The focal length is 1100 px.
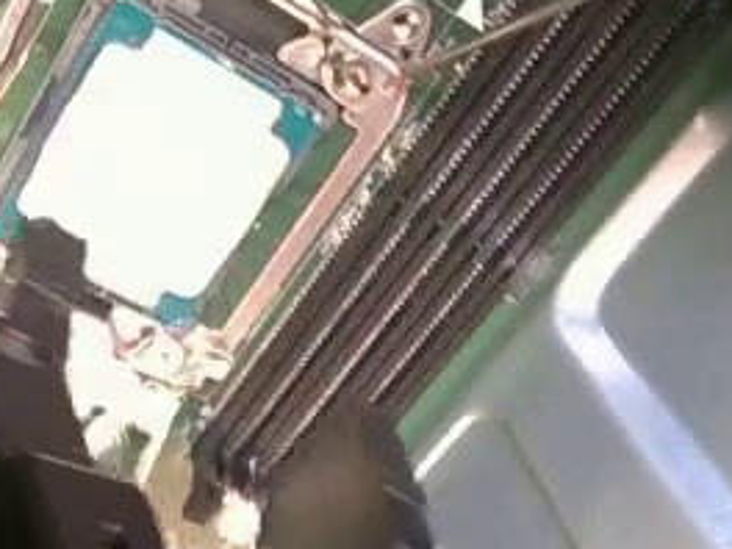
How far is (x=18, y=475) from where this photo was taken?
85 millimetres

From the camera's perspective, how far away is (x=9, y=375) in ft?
0.334

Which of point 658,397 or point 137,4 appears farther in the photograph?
point 658,397

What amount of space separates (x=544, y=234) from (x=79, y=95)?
0.337 ft

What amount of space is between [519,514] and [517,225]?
2.37 inches

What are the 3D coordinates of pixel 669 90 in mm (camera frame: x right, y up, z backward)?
(58, 35, -237)

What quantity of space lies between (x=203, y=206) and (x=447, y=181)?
0.167 ft

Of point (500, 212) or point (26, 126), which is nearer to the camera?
point (26, 126)

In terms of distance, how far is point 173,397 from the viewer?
24.2 centimetres

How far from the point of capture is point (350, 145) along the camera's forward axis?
0.224 metres

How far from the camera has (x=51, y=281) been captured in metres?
0.129

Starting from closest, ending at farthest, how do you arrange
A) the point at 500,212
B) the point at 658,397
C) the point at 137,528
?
1. the point at 137,528
2. the point at 658,397
3. the point at 500,212

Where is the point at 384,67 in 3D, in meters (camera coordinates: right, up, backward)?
(0.003, 0.039, -0.218)

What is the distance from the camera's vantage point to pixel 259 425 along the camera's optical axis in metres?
0.251

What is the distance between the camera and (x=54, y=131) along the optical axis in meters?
0.204

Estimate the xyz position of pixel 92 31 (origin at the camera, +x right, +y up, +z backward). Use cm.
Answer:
(-4.9, 4.4, -19.9)

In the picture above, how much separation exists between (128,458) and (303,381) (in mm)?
44

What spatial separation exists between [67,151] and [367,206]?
0.063 m

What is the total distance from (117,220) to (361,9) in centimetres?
6.0

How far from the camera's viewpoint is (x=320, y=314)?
240 millimetres

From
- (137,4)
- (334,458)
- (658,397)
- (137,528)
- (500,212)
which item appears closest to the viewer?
(137,528)

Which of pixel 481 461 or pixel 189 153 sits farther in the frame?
pixel 481 461

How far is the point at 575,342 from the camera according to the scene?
0.241m
